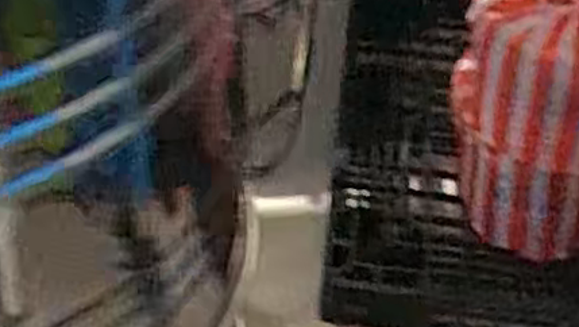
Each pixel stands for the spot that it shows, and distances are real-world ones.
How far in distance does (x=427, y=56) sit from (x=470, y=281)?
65.9 centimetres

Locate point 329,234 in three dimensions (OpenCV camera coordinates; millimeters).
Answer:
(81, 142, 1802)

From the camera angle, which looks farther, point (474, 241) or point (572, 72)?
point (474, 241)

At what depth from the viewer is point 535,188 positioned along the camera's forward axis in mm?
1659

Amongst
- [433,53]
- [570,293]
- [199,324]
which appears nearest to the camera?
[199,324]

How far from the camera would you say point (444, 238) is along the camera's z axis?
175.8cm

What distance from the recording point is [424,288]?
5.685 ft

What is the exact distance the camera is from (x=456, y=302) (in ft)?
5.598

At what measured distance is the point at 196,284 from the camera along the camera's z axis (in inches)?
40.84

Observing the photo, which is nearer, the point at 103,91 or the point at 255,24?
the point at 103,91

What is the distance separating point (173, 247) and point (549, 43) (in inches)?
31.84

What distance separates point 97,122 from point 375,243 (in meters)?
1.125

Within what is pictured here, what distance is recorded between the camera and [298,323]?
66.25 inches

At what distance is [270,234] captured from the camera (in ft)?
5.804

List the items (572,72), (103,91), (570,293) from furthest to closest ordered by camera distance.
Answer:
(570,293), (572,72), (103,91)

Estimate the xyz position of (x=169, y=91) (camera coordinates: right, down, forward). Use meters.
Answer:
(-0.104, -0.063, 0.757)

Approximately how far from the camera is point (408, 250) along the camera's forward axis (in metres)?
1.768

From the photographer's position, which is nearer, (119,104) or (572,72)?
(119,104)

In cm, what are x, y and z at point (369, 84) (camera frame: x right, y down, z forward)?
(20.1, -20.1, 224.1)

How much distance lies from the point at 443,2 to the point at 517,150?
54.9 cm

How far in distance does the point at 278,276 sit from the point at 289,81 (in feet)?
1.295

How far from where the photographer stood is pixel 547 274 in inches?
65.53

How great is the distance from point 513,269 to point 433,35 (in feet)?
2.182
